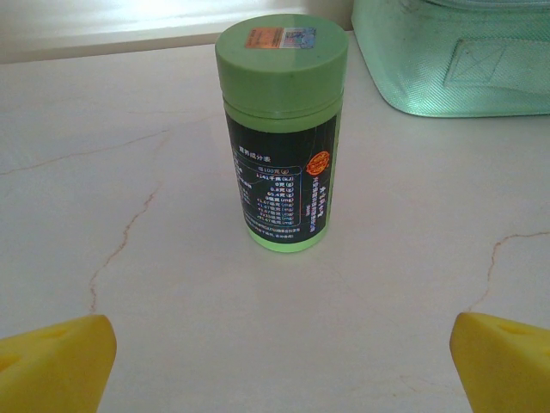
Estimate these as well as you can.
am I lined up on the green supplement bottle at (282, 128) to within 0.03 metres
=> nope
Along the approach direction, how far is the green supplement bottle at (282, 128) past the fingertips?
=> 0.055 metres
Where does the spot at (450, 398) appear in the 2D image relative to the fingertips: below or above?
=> below
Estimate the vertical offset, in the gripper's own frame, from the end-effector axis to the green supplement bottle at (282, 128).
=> 0.044 metres up
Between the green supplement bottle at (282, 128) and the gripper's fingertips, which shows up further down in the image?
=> the gripper's fingertips
